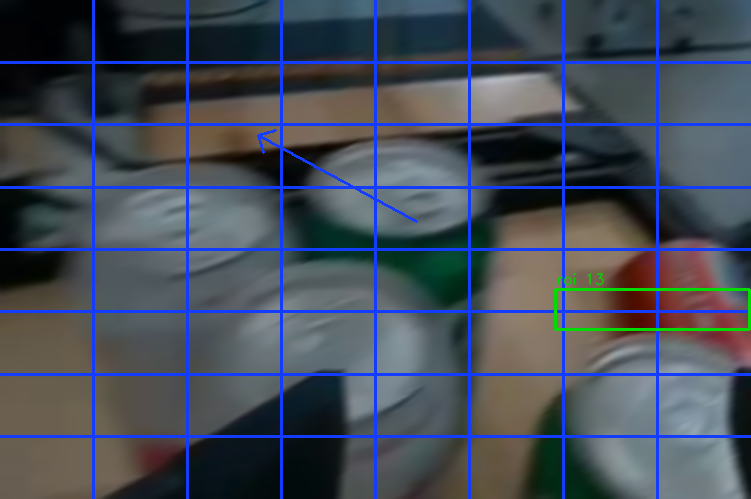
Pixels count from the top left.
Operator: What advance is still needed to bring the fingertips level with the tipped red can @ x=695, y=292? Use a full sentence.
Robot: The axial distance from the jaws to the tipped red can @ x=695, y=292 is 173 mm.
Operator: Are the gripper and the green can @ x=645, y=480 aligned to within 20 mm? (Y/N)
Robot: N.
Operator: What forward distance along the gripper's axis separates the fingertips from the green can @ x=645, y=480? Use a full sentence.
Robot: The approach depth from the fingertips to the green can @ x=645, y=480 is about 31 mm.
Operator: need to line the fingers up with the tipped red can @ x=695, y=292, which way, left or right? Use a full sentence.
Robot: To line up with the tipped red can @ x=695, y=292, the gripper must shift right.
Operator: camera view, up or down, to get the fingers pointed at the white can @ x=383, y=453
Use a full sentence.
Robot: In this camera frame, the fingers aim at the white can @ x=383, y=453 once they move down.
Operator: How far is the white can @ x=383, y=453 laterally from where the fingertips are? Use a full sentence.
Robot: Lining my fingers up with the white can @ x=383, y=453 takes a sideways move of 27 mm to the left.
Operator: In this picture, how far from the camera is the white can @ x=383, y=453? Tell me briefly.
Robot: The white can @ x=383, y=453 is at a depth of 164 mm.
